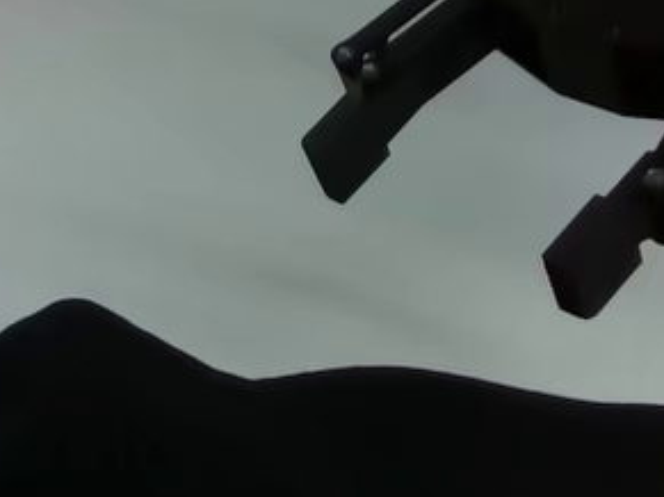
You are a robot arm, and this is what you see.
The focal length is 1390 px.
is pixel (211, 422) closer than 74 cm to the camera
Yes.
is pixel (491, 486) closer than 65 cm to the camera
Yes.
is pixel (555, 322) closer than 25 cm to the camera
No.
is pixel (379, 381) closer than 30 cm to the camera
No.
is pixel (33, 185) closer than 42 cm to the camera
No.
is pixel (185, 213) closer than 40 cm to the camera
No.
